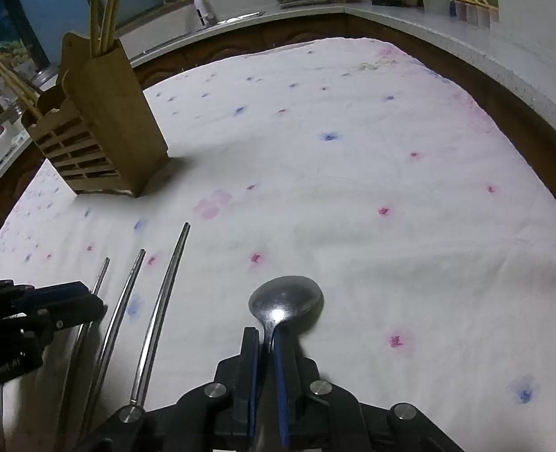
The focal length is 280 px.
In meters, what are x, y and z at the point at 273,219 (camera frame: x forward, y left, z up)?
(0.175, 0.003, 0.004)

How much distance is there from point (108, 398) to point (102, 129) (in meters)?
0.205

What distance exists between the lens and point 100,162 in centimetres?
21.7

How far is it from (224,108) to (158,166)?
0.390 ft

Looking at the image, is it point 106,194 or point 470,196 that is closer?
point 470,196

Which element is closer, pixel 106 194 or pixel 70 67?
pixel 70 67

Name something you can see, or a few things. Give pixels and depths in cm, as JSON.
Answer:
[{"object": "steel spoon", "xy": [285, 299], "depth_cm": 12.5}]

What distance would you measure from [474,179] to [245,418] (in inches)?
8.04

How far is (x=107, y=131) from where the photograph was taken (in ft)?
0.645

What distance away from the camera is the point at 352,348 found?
0.368ft

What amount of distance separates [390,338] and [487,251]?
0.081 m

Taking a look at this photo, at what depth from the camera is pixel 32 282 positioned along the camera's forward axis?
7.83 inches

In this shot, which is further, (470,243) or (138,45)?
(138,45)

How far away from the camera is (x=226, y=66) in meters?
0.448

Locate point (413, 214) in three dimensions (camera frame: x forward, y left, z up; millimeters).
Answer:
(154, -82, 9)

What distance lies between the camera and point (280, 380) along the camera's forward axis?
0.082 metres

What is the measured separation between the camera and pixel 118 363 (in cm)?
12.8

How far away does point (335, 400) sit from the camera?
69mm
